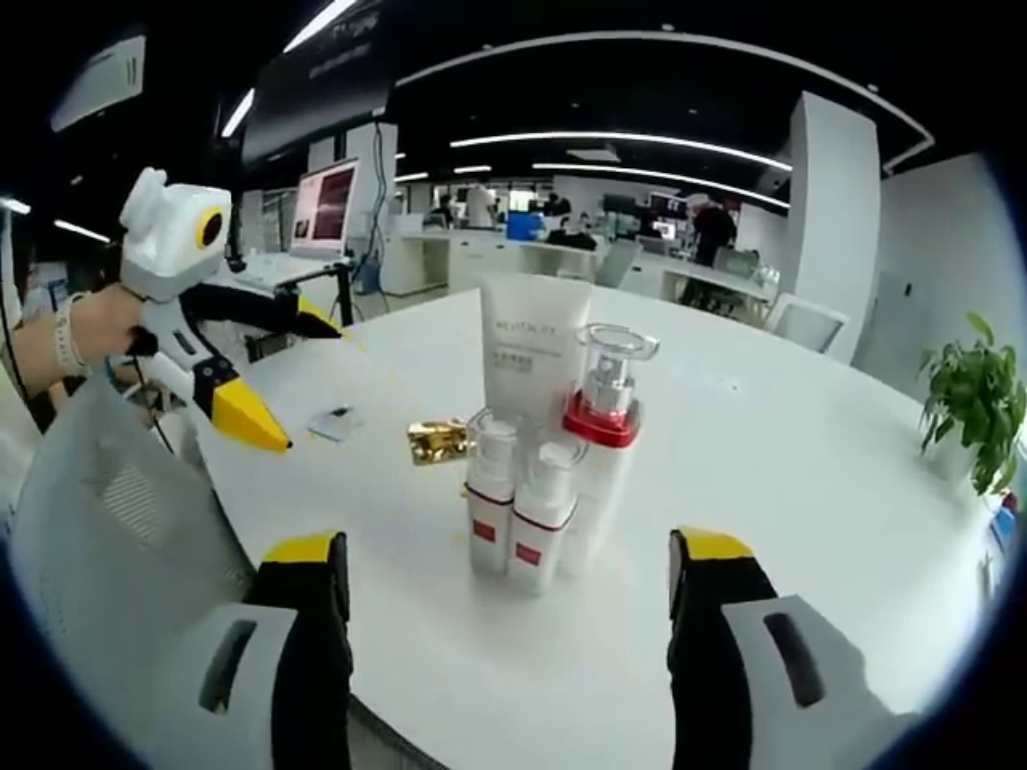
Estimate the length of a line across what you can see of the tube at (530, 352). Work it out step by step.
Real size ≈ 7.5 cm
Edge pixels: (525, 416), (536, 276)
Size in pixels = √((536 - 525)² + (416 - 276)²) = 140 px
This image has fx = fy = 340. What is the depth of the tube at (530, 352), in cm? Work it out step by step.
Distance from the camera = focal length · real size / size in pixels = 340 · 7.5 / 140 = 18.2 cm
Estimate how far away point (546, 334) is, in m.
0.168
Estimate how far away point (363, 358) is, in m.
0.513
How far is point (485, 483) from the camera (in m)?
0.168
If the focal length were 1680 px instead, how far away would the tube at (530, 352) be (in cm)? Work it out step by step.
Distance from the camera = focal length · real size / size in pixels = 1680 · 7.5 / 140 = 90.0 cm
